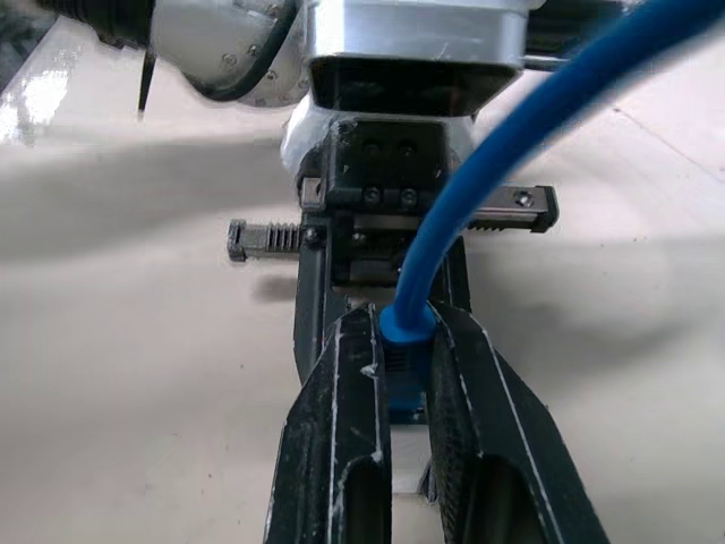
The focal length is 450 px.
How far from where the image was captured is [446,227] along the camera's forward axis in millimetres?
61

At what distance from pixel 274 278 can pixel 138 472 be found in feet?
0.244

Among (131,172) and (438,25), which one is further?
(131,172)

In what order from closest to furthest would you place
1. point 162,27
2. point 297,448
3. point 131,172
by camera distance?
point 297,448 → point 162,27 → point 131,172

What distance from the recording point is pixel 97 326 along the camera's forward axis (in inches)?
5.87

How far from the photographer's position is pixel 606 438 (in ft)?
0.405

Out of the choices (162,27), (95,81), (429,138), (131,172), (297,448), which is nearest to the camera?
(297,448)

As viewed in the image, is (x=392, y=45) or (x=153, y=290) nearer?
(x=392, y=45)

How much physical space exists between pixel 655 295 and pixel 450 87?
0.123 m

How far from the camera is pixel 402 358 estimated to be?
0.083 meters

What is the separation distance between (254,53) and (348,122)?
76mm

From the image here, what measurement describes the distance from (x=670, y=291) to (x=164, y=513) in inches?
7.05

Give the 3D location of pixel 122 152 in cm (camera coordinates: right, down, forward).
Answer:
(-11.8, -6.0, 22.4)

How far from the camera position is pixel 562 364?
14.0cm

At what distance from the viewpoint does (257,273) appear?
6.52 inches

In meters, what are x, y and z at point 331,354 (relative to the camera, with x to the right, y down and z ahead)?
(-0.004, 0.014, 0.074)

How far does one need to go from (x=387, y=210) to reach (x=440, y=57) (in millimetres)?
40

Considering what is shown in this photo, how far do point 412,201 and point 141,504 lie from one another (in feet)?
0.333

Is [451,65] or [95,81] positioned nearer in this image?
[451,65]

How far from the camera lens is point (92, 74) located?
0.930ft

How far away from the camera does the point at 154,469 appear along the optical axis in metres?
0.117

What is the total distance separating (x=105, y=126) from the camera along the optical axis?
240mm

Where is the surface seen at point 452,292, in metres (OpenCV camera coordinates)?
(0.027, 0.006, 0.126)
